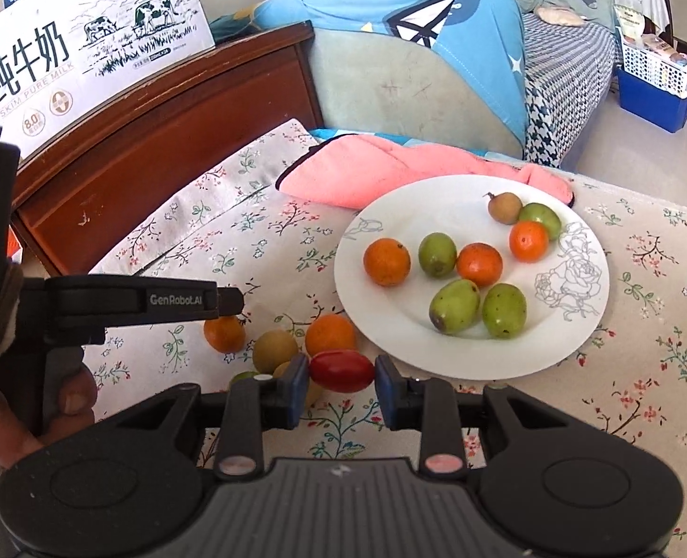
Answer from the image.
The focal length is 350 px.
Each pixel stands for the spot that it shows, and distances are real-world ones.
**distance point (496, 20) and point (566, 43)**
73.2 cm

**Please report the distance between the lens and point (73, 227).**
30.9 cm

**Farther one, point (568, 270) or point (496, 20)?**
point (496, 20)

**Does point (328, 17) appear closer to the camera than point (234, 348) in this picture?**
no

**For my depth test, please say which of point (566, 43) and point (378, 4) is the farther object.**
point (566, 43)

